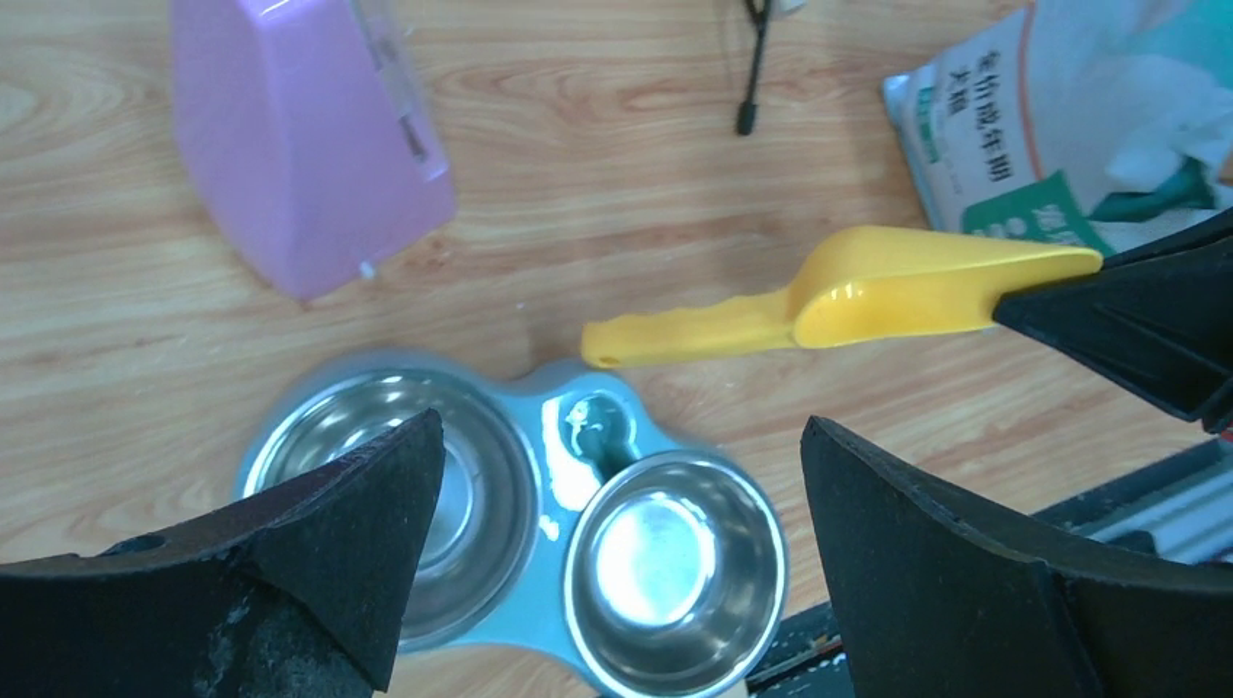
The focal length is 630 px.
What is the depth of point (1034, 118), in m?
0.38
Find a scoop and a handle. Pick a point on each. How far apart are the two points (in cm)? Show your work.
Scoop: pixel (892, 282), depth: about 25.6 cm
Handle: pixel (733, 327), depth: about 29.1 cm
Difference in the image plane: about 6.2 cm
Depth difference = 29.1 - 25.6 = 3.5 cm
Total distance = sqrt(difference in the image plane^2 + depth difference^2) = sqrt(6.2^2 + 3.5^2) = 7.1 cm
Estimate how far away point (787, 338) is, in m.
0.28
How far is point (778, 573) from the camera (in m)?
0.36
